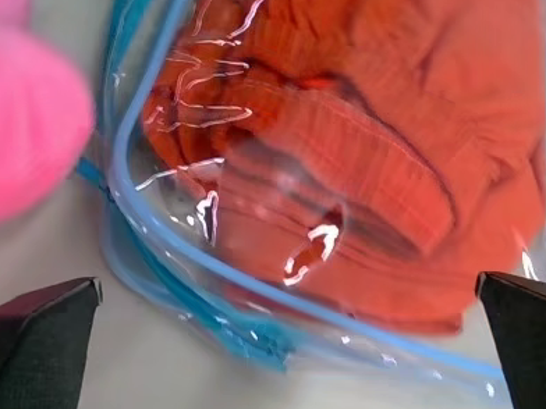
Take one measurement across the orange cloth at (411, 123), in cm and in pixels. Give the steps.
True size ≈ 14.8 cm
Endpoints: (184, 30), (543, 178)
Apparent size = √((543 − 184)² + (178 − 30)²) = 388 px
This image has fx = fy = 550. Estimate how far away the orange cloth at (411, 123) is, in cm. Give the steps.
Distance = focal length × true size ÷ apparent size = 550 × 14.8 ÷ 388 = 21.0 cm
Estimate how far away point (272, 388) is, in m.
0.169
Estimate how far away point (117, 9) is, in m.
0.197
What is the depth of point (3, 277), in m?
0.153
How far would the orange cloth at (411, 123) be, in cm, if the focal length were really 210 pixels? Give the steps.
Distance = focal length × true size ÷ apparent size = 210 × 14.8 ÷ 388 = 8.0 cm
